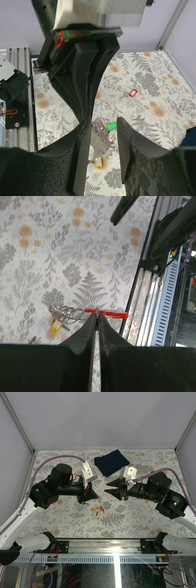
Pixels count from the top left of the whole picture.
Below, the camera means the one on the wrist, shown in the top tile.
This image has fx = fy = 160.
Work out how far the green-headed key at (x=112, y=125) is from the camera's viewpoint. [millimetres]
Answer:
572 mm
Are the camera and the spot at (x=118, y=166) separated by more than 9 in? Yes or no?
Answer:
Yes
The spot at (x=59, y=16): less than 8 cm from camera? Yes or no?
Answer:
No
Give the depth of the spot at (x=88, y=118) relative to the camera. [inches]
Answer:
5 in
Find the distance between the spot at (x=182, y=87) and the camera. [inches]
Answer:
29 in
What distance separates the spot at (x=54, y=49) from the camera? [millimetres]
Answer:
162 mm
